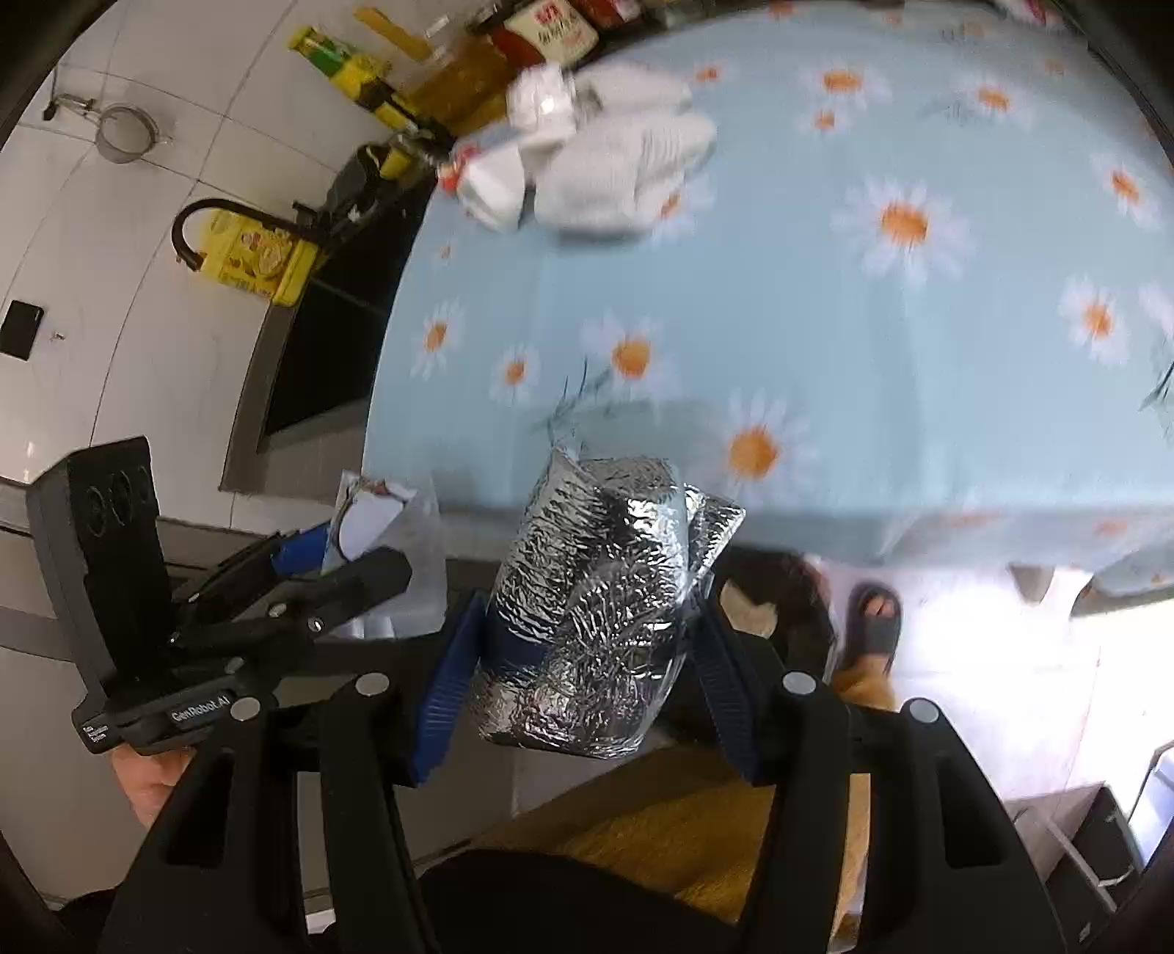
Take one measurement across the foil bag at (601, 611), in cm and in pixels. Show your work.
Real size ≈ 4.7 cm
Edges: (500, 569), (685, 646)
Apparent size = √((685 - 500)² + (646 - 569)²) = 200 px
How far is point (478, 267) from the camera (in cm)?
29.9
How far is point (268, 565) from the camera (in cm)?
17.4
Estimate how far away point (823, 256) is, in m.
0.158
